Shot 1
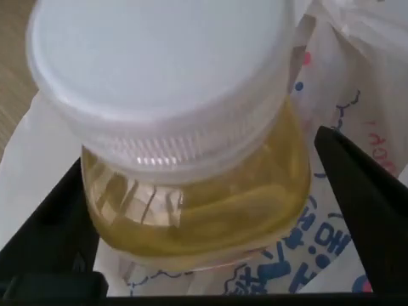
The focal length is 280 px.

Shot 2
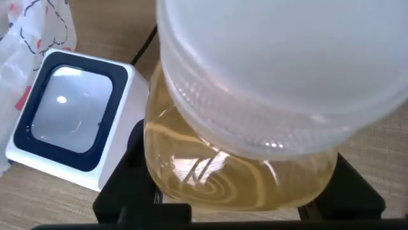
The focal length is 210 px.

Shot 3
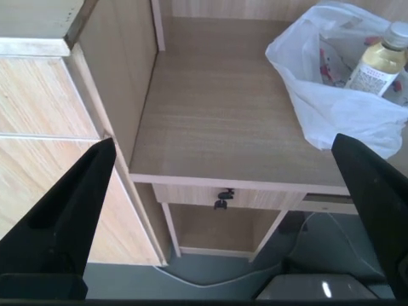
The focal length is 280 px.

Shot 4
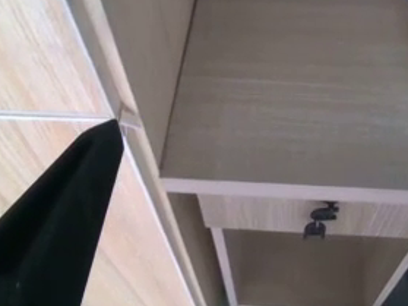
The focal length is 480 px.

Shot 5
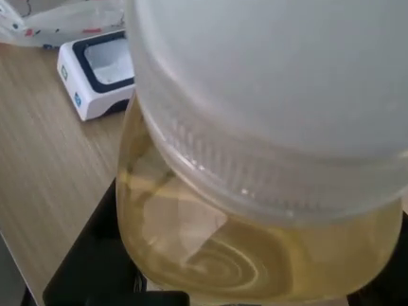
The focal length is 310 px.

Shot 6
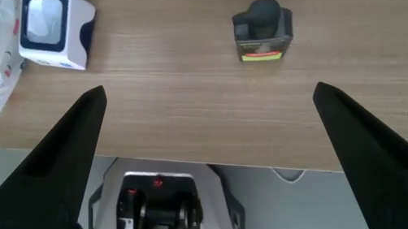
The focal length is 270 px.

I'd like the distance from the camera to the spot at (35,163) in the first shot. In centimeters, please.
Looks like 13.3 cm.
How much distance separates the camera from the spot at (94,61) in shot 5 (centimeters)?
Depth: 39.9 cm.
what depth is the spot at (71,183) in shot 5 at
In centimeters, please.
Approximately 37.8 cm.
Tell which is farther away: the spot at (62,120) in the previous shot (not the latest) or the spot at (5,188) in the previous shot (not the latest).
Probably the spot at (62,120) in the previous shot (not the latest).
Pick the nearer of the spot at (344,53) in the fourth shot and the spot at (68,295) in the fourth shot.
That's the spot at (68,295) in the fourth shot.
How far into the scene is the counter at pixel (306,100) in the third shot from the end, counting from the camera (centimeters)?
About 51.0 cm from the camera.
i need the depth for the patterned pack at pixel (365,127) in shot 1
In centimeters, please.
The patterned pack at pixel (365,127) in shot 1 sits about 20.2 cm away.
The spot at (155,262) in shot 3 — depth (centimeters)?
It's roughly 90.3 cm from the lens.
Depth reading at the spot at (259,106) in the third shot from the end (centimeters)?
Somewhere near 51.2 cm.
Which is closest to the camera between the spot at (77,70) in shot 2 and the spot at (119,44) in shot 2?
I'd say the spot at (77,70) in shot 2.
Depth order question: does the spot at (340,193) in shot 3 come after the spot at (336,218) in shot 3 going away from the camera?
no
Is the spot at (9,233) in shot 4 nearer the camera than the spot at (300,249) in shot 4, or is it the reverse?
The spot at (9,233) in shot 4 sits closer.
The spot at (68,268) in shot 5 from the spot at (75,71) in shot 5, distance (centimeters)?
Somewhere around 35.7 cm.
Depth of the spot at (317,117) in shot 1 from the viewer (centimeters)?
About 21.0 cm.
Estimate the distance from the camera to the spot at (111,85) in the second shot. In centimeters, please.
It's roughly 16.6 cm from the lens.
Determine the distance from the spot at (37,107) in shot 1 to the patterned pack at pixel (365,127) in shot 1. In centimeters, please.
My estimate is 21.3 cm.
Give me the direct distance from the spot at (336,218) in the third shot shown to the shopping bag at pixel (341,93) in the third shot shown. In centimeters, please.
85.0 cm
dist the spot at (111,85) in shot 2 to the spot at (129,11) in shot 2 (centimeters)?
16.8 cm
